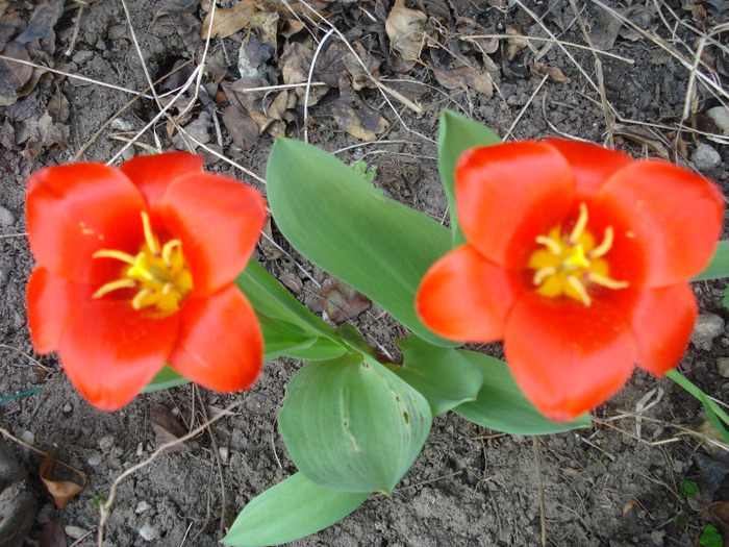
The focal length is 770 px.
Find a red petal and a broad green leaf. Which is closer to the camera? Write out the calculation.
Red petal: at (661, 221), depth ~ 20.3 cm
Broad green leaf: at (353, 228), depth ~ 24.4 cm
Compare the depths: 20.3 < 24.4
Closer: red petal
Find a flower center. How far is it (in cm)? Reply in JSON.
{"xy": [151, 273], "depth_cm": 22.3}
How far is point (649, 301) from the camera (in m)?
0.21
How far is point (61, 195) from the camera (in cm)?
21.2
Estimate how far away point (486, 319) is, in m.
0.20
